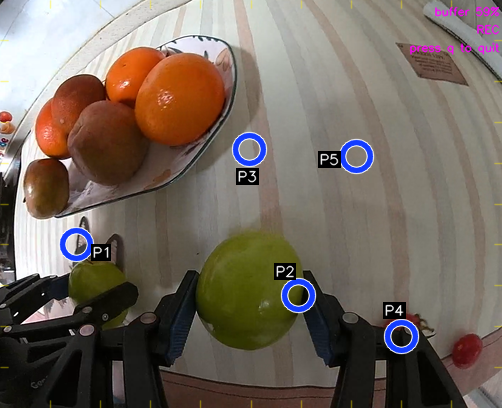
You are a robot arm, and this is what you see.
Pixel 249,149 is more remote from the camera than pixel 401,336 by 93 mm.
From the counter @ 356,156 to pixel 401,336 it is 111 mm.
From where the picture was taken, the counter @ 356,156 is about 132 mm away.
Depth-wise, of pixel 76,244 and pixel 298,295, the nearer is pixel 298,295.
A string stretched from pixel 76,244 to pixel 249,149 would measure 225 mm.
